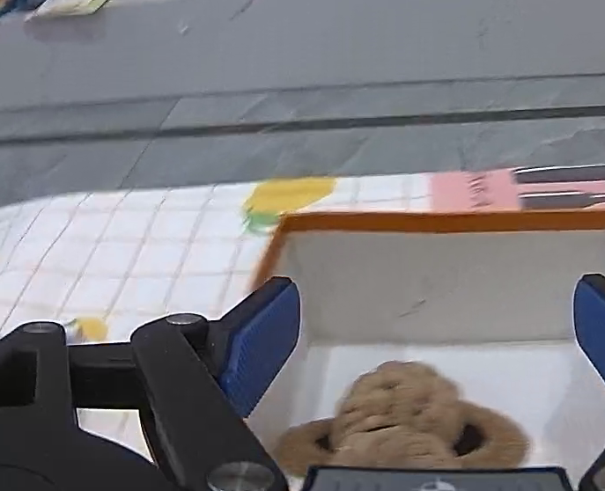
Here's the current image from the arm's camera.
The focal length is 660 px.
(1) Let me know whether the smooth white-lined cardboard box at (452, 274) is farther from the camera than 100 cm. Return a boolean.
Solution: false
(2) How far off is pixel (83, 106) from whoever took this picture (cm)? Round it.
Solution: about 192 cm
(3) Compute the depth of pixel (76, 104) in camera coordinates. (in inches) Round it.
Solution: about 76 in
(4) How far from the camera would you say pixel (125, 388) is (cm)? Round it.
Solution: about 10 cm
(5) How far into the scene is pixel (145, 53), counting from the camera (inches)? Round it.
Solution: about 71 in
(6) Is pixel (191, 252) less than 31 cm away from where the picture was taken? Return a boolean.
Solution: false
